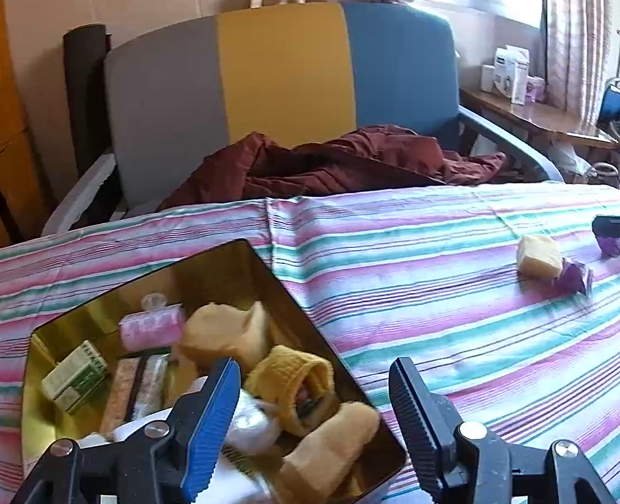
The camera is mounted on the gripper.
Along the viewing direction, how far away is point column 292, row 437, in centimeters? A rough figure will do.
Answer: About 21 centimeters
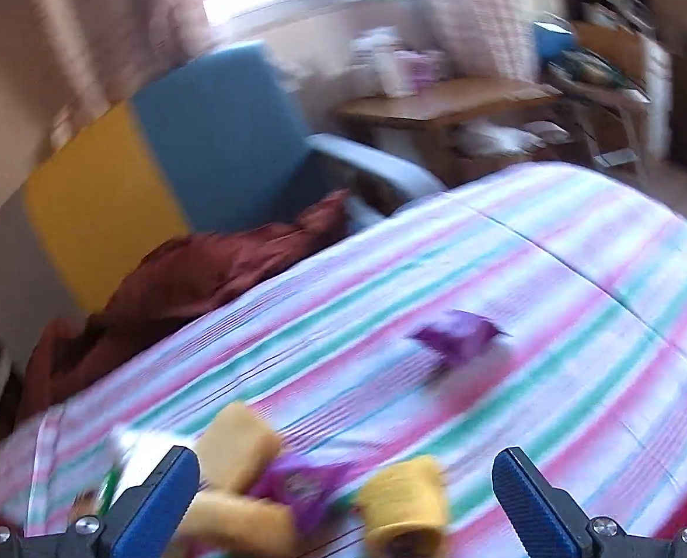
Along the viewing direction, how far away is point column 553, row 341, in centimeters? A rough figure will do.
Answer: About 25 centimeters
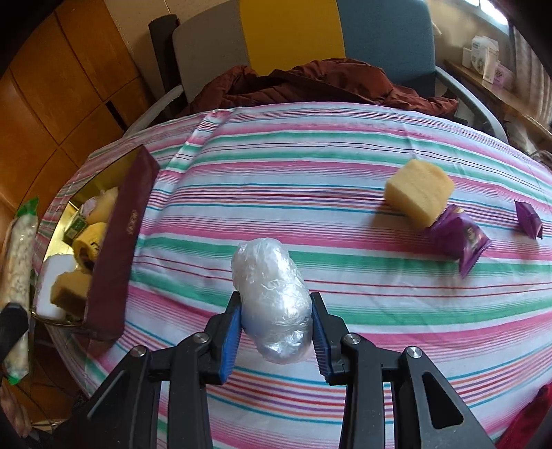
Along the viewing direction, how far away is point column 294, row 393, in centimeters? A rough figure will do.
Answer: About 12 centimeters
